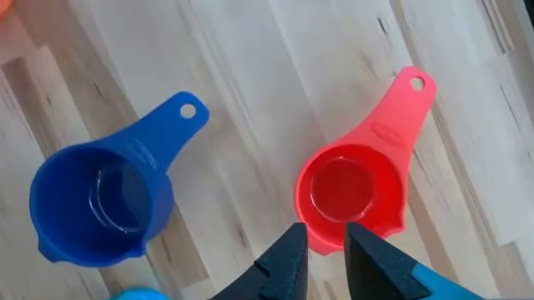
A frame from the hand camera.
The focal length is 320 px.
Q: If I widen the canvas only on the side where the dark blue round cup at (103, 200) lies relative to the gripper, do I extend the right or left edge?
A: left
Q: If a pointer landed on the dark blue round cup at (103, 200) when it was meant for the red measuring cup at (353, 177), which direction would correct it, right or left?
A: right
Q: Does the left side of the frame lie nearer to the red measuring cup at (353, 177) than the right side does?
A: no
